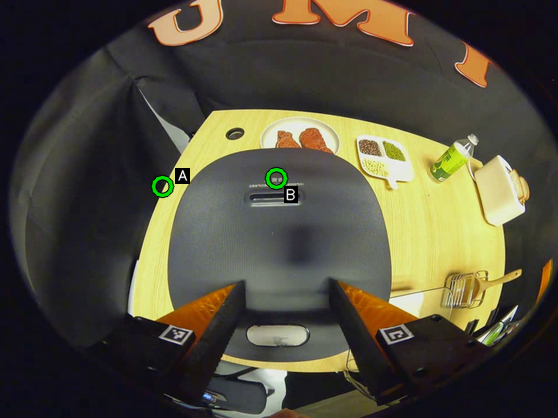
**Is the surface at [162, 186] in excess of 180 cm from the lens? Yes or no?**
No

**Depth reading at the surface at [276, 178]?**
19 cm

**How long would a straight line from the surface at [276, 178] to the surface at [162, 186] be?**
98 cm

